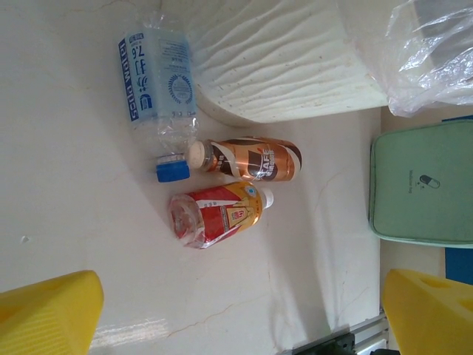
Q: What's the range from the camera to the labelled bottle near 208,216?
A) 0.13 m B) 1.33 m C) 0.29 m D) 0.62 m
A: C
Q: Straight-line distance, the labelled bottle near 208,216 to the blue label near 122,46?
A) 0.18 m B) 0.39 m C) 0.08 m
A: A
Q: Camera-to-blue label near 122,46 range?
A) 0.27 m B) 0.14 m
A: A
